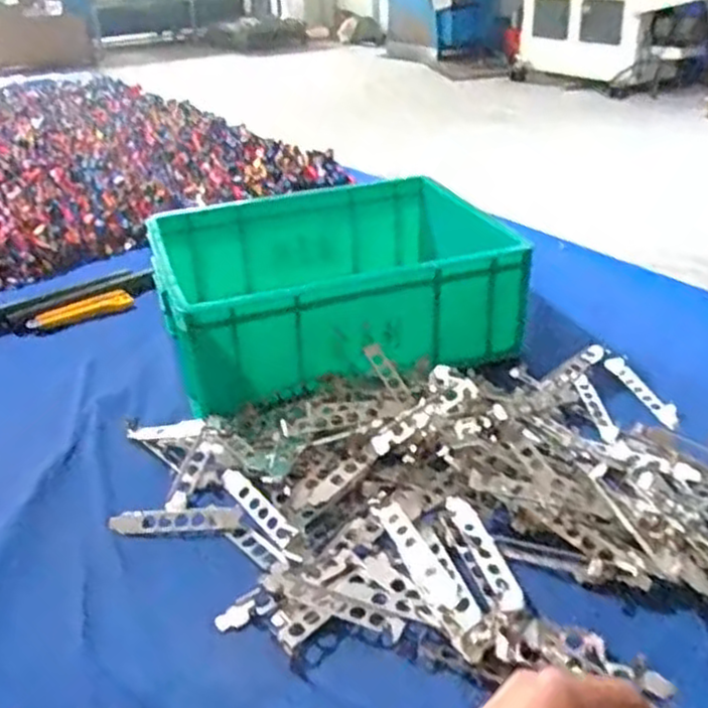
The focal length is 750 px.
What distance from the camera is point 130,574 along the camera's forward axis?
63.5cm

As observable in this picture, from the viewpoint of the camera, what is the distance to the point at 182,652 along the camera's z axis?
57.0 centimetres

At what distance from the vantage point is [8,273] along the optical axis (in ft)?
3.866

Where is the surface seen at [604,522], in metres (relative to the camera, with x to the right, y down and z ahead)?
(0.202, 0.134, 0.623)

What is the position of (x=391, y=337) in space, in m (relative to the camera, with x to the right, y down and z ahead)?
(0.041, -0.020, 0.846)

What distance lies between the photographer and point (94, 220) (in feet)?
4.414

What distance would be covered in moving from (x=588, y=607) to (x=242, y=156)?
4.399 ft

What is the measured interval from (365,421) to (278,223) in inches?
16.05

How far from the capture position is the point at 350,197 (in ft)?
3.470

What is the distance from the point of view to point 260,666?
55.4 cm

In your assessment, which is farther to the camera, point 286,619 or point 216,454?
point 216,454

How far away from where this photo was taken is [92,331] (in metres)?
1.018

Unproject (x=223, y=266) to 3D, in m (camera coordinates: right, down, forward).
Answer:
(-0.184, -0.124, 1.033)

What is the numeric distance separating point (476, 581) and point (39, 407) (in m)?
0.530

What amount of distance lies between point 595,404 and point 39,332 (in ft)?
2.391

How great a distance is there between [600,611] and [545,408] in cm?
25.6

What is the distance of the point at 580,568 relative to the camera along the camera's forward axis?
1.997 feet

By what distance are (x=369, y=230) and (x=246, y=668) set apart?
26.82 inches

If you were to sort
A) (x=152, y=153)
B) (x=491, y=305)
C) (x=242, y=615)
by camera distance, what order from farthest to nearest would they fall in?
(x=152, y=153) → (x=491, y=305) → (x=242, y=615)

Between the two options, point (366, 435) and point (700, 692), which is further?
point (366, 435)

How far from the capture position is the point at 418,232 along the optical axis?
1118 mm

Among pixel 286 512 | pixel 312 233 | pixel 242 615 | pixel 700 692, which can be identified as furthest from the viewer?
pixel 312 233

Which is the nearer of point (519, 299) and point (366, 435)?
point (366, 435)
